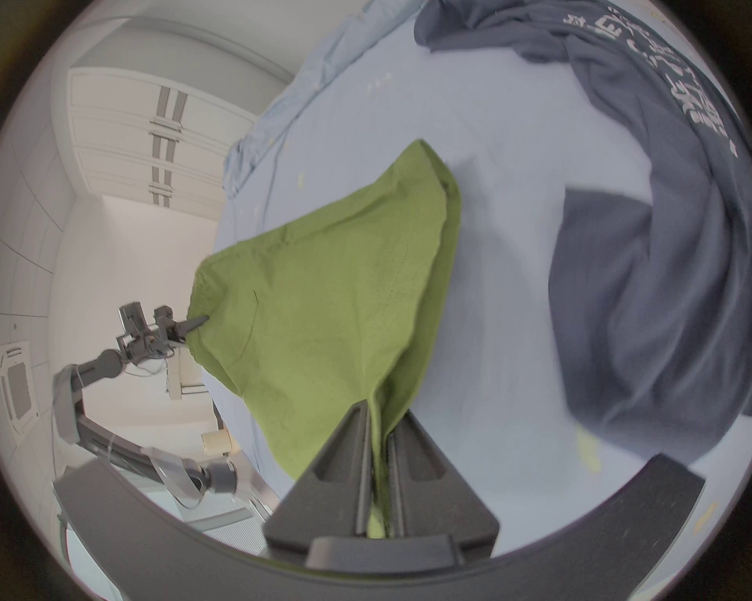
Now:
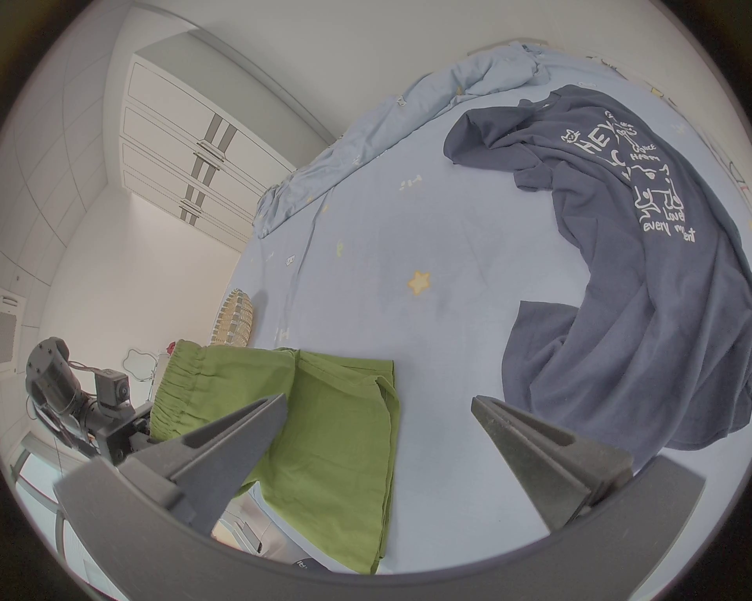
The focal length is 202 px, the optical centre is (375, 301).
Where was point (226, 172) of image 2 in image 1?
[187, 142]
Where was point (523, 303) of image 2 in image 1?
[570, 192]
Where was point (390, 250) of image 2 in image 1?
[358, 158]
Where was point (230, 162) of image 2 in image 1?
[189, 130]
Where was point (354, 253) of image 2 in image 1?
[316, 177]
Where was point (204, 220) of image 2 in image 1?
[177, 197]
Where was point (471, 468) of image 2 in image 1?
[499, 458]
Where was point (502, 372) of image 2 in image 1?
[548, 306]
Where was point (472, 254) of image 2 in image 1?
[473, 136]
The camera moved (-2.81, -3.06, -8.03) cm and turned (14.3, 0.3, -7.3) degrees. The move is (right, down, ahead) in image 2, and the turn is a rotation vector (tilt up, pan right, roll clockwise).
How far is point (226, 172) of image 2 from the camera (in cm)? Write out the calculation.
In image 1: (187, 142)
Lens distortion: too large to triangulate
Depth by eye ≈ 112.2 cm
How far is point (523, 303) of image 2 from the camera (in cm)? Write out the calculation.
In image 1: (570, 192)
Lens distortion: too large to triangulate
Depth by eye ≈ 17.2 cm
